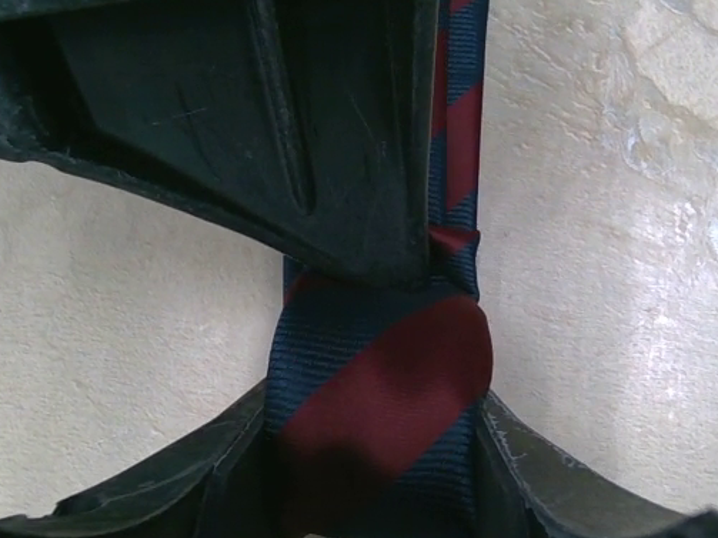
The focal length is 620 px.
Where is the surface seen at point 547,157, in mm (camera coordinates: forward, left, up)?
(161, -50, 30)

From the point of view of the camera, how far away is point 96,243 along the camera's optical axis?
6.83 inches

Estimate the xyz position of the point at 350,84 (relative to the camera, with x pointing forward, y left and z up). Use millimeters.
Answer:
(98, 1, 29)

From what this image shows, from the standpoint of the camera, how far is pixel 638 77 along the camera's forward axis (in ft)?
0.531

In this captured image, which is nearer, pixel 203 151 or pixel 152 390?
pixel 203 151

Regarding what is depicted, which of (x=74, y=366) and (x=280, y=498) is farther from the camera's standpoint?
(x=74, y=366)

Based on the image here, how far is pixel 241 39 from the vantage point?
0.296 feet

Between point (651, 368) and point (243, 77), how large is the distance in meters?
0.117

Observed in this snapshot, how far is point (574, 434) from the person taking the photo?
0.147 metres

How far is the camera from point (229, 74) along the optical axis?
9.5 cm

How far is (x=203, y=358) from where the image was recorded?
0.537ft

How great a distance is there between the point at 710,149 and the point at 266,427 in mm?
132

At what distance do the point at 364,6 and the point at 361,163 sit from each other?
2.7 centimetres

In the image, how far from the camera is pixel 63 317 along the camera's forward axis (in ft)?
0.560

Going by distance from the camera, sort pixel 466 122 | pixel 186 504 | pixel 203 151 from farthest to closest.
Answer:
pixel 466 122, pixel 203 151, pixel 186 504

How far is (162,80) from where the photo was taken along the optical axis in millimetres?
94

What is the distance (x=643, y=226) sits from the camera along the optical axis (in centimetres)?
15.4

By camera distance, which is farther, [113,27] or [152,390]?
[152,390]

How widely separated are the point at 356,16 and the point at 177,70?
2.7 cm

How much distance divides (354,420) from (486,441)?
2.8 centimetres

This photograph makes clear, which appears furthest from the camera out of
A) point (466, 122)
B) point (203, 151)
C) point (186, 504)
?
point (466, 122)

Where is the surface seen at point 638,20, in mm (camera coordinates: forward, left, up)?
(165, -77, 68)
